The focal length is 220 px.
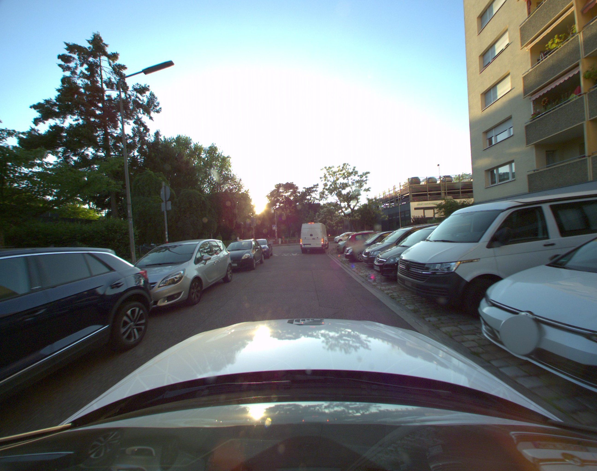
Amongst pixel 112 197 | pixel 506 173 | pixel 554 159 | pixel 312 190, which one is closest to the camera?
pixel 554 159

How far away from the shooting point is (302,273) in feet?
30.8

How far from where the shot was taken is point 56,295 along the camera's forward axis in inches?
93.2

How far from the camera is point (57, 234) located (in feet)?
31.5

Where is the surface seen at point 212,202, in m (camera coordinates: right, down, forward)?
(-7.56, -2.63, 18.66)

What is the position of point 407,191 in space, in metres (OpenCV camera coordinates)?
(18.24, -7.27, 38.86)

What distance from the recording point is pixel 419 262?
4315mm

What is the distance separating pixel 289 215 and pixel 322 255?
3713 cm

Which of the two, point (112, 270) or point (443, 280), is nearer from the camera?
point (112, 270)

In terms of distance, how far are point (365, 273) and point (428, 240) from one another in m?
4.10

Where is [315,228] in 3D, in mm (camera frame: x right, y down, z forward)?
(1066, -441, 18295)

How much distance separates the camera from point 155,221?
49.7 feet

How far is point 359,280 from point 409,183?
3483 centimetres

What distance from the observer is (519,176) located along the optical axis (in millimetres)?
13619

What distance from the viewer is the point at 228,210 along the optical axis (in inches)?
751

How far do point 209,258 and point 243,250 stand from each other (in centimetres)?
475

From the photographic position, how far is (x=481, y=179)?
661 inches

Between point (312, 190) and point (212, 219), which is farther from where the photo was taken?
point (312, 190)

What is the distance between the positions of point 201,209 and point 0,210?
380 inches

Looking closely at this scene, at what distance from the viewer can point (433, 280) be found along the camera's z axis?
4.01 m

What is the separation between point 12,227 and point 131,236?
4.08 meters

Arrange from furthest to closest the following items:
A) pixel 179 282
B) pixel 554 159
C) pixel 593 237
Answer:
pixel 554 159 → pixel 179 282 → pixel 593 237

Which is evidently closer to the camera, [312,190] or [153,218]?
[153,218]
